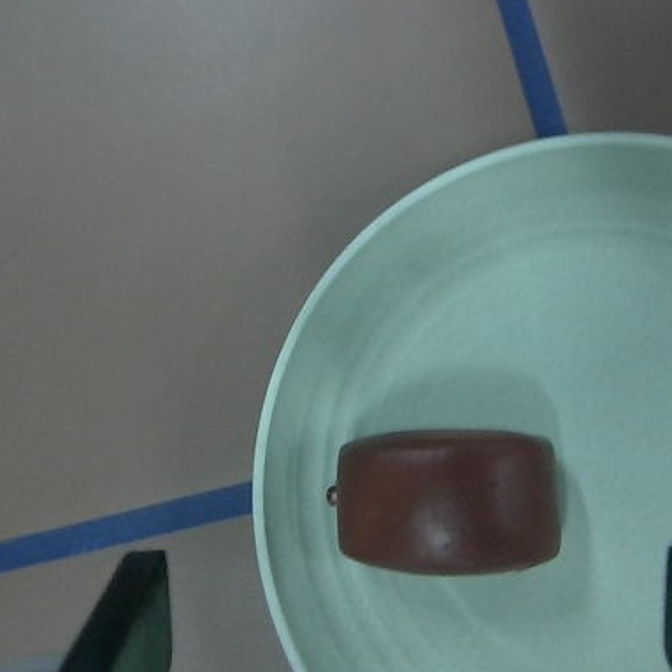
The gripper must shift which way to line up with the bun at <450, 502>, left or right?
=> right
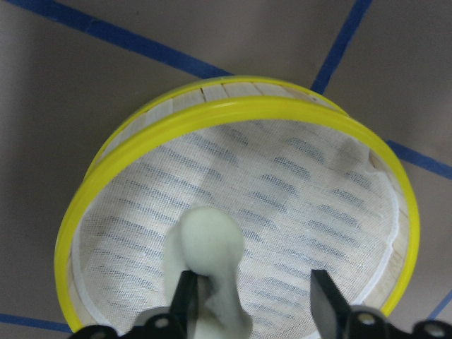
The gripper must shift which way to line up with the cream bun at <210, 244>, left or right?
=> left
